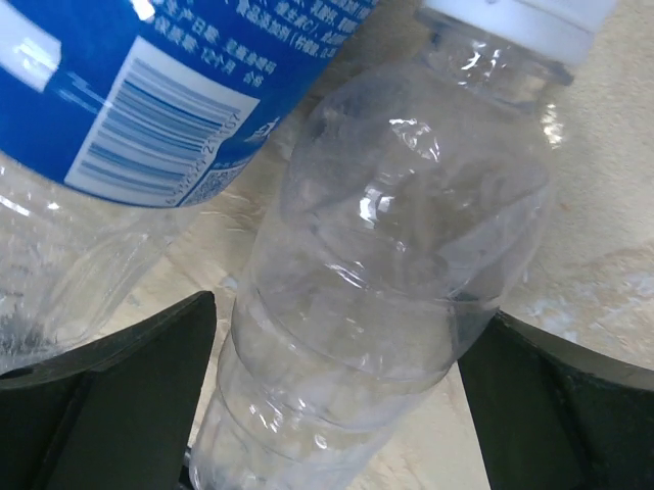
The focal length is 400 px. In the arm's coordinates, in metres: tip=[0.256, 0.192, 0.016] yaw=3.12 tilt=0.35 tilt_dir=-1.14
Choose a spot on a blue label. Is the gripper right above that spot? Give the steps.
Blue label: pixel (139, 102)
Spot straight below the gripper: (331, 299)
Gap right in the image ≈ -0.022 m
Gap up in the image ≈ 0.081 m
Image right, in the arm's axes = (cos(yaw), sin(yaw)) = (cos(3.12), sin(3.12)) = (-1.000, 0.022)
Image up, in the arm's axes = (-sin(yaw), cos(yaw)) = (-0.022, -1.000)
Move = gap right · image right + gap up · image up = -0.022 · (-1.000, 0.022) + 0.081 · (-0.022, -1.000) = (0.020, -0.081) m
Goal = tip + move = (0.256, 0.192) + (0.020, -0.081) = (0.276, 0.111) m
Distance to move = √(0.020² + (-0.081)²) = 0.083 m
Lined up (within 0.02 m)? 0.083 ≥ 0.02, so no
